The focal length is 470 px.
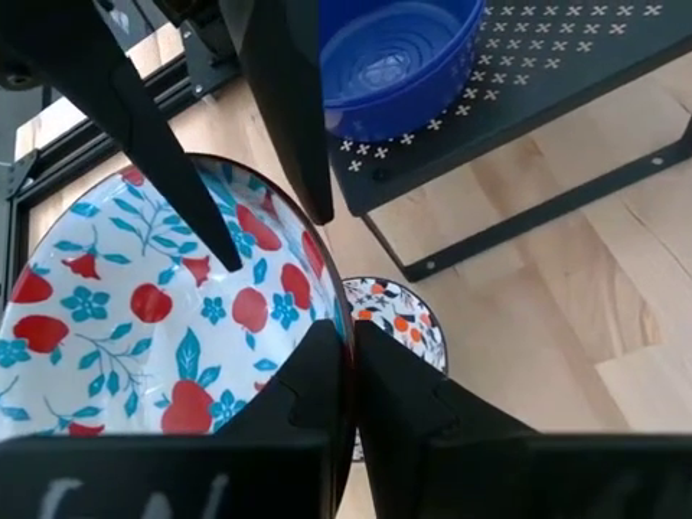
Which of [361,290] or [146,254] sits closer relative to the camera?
[146,254]

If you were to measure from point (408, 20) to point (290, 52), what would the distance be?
0.209m

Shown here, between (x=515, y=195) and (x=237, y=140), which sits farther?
(x=237, y=140)

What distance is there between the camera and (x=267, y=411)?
0.210 feet

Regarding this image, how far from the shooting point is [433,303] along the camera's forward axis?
0.364 metres

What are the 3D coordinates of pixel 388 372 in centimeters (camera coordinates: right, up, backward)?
(0.7, -1.9, -7.8)

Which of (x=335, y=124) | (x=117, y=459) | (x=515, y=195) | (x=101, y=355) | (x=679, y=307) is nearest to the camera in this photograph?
(x=117, y=459)

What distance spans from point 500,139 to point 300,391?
0.703 ft

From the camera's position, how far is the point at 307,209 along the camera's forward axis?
0.122 metres

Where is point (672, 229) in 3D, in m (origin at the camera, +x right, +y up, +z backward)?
(0.215, 0.019, -0.327)

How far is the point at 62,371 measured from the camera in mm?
147

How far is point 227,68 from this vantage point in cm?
52.7

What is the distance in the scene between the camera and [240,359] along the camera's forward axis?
147mm

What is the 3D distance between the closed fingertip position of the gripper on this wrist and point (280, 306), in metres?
0.039

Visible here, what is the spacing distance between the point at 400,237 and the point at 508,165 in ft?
0.337

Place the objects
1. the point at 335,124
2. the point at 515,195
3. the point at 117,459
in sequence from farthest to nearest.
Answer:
the point at 515,195 > the point at 335,124 > the point at 117,459

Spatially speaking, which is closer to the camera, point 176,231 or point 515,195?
point 176,231

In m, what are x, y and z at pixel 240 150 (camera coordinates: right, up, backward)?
(-0.116, 0.118, -0.501)

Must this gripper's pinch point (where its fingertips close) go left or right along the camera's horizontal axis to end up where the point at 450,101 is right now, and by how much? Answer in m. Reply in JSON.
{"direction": "right", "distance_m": 0.054}

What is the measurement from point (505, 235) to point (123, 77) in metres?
0.319

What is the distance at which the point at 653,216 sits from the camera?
335 mm

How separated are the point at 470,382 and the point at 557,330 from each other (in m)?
0.067

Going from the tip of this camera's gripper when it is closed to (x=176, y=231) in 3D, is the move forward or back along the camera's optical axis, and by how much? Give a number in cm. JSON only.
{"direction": "forward", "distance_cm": 4.5}

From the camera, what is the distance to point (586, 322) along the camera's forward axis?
32.3cm

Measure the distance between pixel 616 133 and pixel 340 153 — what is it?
0.750ft

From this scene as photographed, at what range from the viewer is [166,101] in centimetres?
55.9

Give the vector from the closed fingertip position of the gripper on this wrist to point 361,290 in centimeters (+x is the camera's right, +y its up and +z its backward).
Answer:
(1.0, -0.2, -22.6)
